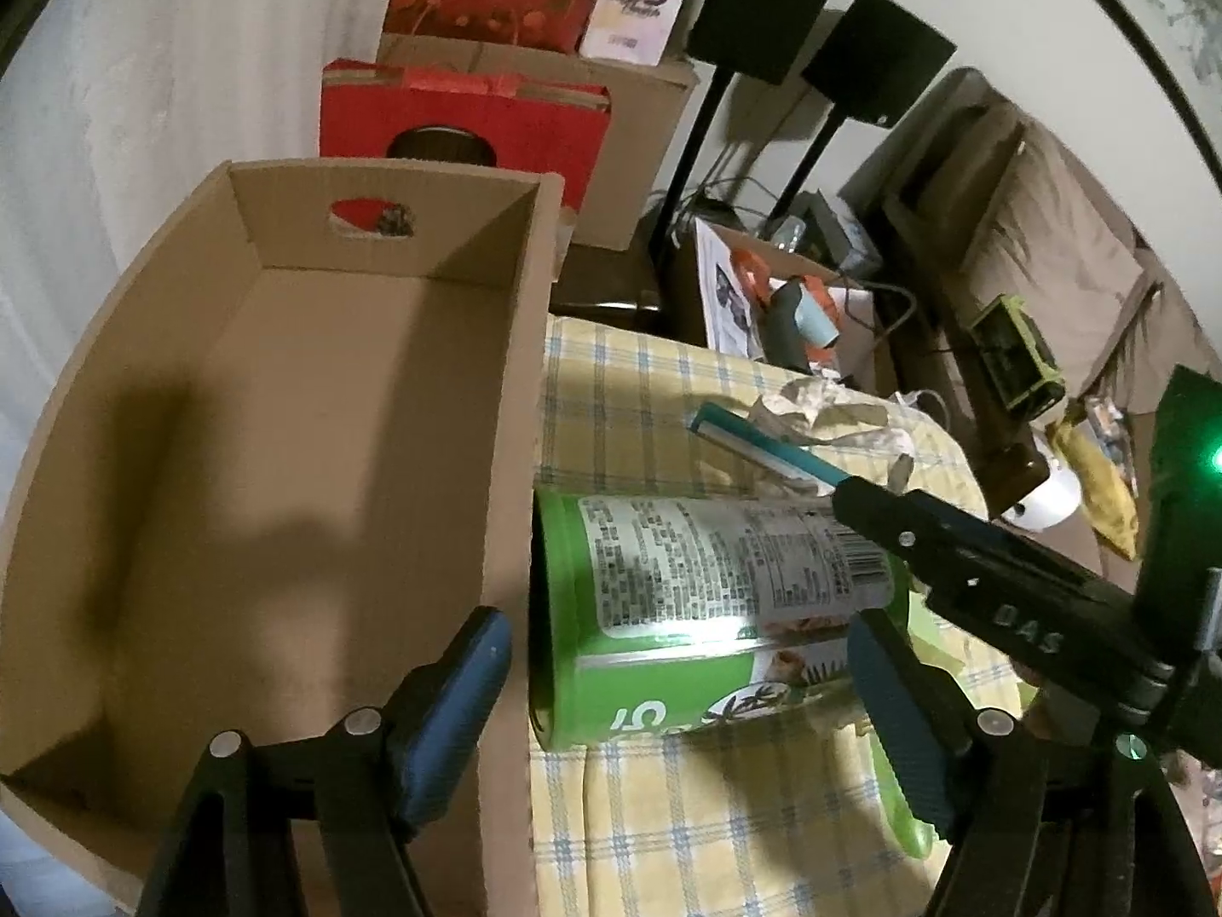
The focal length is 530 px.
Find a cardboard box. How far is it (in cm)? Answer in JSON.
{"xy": [646, 97], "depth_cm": 47.9}
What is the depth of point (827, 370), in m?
0.729
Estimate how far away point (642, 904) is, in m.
0.178
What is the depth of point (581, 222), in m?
0.625
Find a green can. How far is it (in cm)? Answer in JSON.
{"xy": [688, 613], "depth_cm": 16.3}
